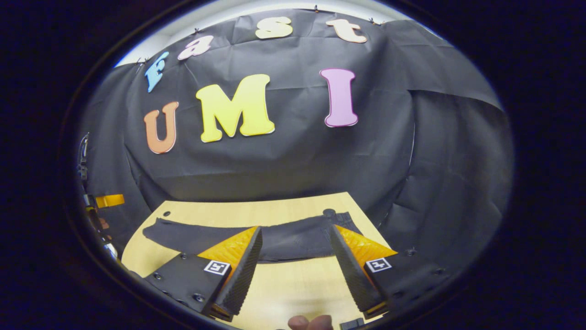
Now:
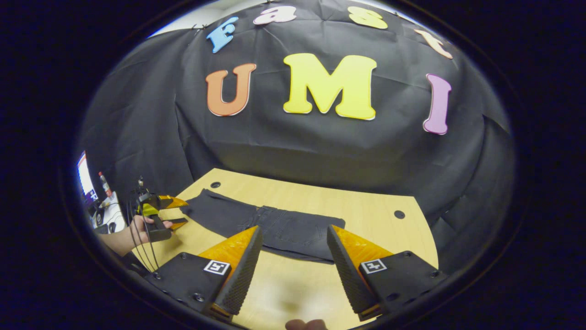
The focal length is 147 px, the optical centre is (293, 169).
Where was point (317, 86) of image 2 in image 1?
[223, 114]
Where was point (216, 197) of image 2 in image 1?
[168, 223]
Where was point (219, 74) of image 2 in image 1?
[153, 114]
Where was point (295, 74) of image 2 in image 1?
[205, 107]
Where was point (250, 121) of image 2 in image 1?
[180, 154]
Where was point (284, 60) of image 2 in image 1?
[196, 95]
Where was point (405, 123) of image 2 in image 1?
[305, 126]
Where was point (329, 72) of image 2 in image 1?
[230, 98]
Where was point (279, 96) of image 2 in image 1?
[196, 129]
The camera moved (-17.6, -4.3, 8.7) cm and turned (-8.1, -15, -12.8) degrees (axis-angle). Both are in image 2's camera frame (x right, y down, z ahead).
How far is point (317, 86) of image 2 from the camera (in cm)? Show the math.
Match in image 1: (223, 114)
Lens distortion: too large to triangulate
Depth ≈ 45.1 cm
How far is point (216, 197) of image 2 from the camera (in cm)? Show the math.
Match in image 1: (168, 223)
Lens distortion: too large to triangulate
Depth ≈ 55.5 cm
